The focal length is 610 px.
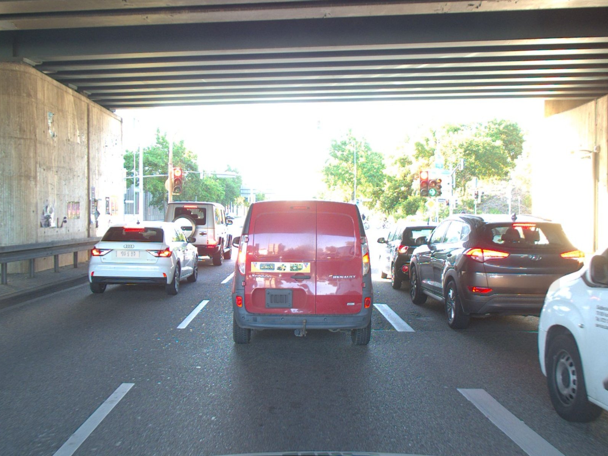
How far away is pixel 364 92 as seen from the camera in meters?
19.6

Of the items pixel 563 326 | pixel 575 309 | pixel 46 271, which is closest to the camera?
pixel 575 309

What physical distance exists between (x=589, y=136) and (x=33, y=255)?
50.1 ft

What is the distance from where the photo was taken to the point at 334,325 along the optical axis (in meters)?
7.24

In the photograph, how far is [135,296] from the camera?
1196cm

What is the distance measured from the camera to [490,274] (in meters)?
8.42

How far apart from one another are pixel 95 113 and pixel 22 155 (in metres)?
5.17

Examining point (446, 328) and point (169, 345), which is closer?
point (169, 345)

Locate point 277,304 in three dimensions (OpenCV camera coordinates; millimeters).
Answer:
(-313, 865, 7295)

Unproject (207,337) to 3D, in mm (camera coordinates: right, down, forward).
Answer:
(-1276, 1386, 8133)

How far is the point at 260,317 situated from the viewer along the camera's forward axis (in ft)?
23.7

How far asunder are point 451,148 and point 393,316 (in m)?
65.3

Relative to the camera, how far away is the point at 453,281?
9.31 metres

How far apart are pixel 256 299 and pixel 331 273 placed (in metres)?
0.93

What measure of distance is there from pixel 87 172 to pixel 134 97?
2.91 m

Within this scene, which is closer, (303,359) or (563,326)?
(563,326)

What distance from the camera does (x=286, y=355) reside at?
7223 millimetres

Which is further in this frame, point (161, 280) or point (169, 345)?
point (161, 280)

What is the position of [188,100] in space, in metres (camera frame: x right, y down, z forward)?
(-3.88, -4.08, 20.60)

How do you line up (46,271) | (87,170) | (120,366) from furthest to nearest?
(87,170) > (46,271) > (120,366)

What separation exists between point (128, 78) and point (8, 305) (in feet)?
29.7

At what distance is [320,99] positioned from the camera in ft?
66.4

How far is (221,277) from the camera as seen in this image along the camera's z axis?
52.9 ft
